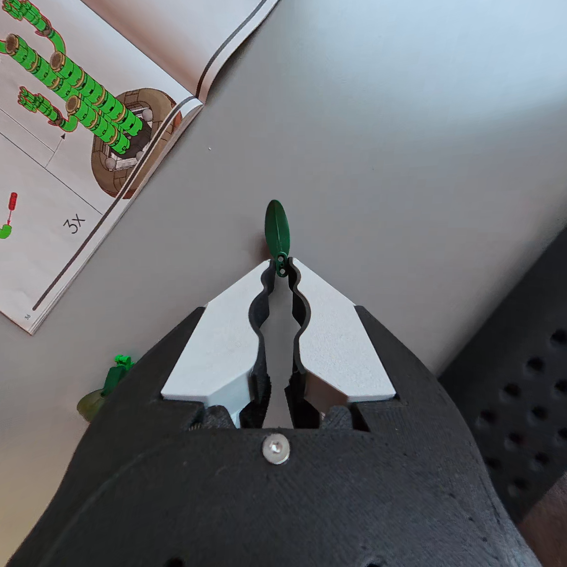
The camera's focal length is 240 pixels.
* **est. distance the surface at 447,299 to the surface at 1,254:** 0.306 m
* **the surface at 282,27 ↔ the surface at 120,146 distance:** 0.127 m
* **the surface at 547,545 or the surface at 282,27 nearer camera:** the surface at 282,27
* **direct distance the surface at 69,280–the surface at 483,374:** 0.278 m
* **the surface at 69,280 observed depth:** 0.162 m
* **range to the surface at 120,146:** 0.152 m
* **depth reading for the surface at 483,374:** 0.150 m
